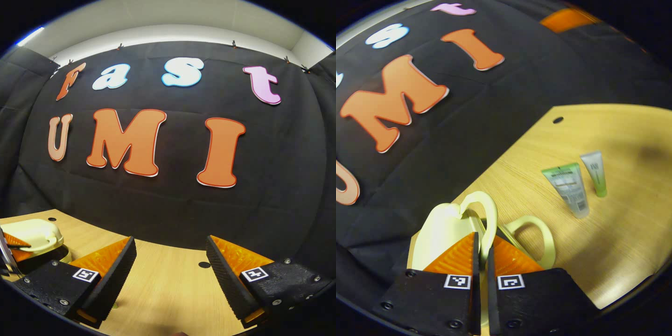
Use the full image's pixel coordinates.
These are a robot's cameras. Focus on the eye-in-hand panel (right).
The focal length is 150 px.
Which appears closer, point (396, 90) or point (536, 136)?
point (396, 90)

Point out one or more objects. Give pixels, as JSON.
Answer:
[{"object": "small pale-yellow suitcase", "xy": [443, 229]}, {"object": "wooden table", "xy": [632, 233]}]

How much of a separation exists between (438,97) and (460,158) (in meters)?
0.27

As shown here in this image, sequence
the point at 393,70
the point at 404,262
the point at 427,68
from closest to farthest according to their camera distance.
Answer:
the point at 393,70 < the point at 427,68 < the point at 404,262

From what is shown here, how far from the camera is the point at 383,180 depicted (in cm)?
43.0

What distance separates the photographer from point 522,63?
533mm

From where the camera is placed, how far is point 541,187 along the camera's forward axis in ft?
1.59

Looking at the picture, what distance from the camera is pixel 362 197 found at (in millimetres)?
403

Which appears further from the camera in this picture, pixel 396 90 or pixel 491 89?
pixel 491 89

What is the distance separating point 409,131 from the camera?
0.44 meters

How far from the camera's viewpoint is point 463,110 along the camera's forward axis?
1.671 feet

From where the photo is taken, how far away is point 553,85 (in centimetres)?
62.8

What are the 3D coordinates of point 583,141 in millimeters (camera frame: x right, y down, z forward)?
(310, -116, 511)

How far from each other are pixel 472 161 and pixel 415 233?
493mm

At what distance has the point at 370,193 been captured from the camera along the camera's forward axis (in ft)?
1.37

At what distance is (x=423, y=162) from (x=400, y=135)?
14.6 cm

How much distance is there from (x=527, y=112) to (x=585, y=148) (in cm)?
30.8

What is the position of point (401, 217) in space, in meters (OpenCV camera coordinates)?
(-0.442, 0.249, 0.510)
